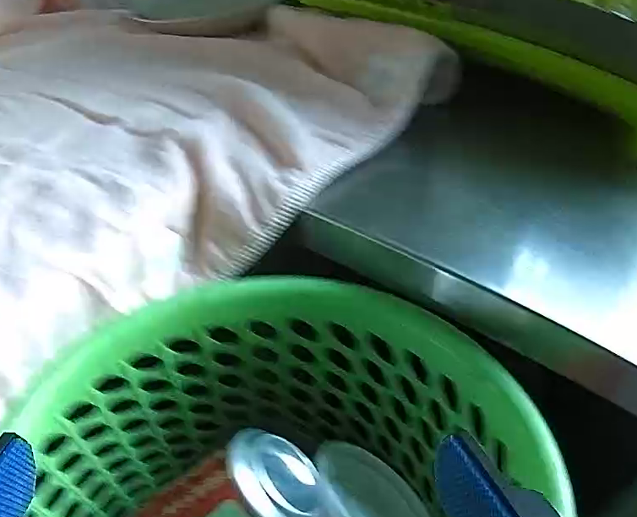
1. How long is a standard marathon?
A standard marathon is about 42.2 kilometres long.
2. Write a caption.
A green plastic basket holding a few items sits beside a pale cloth and a metal surface.
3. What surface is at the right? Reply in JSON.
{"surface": "shiny metal counter"}
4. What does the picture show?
A robot's or hand-held gripper's blue-padded fingers are over a green perforated basket with a shiny metallic item and other things inside, next to a pale pinkish cloth and a metal counter.
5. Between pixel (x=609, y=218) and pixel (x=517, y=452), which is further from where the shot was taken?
Pixel (x=609, y=218).
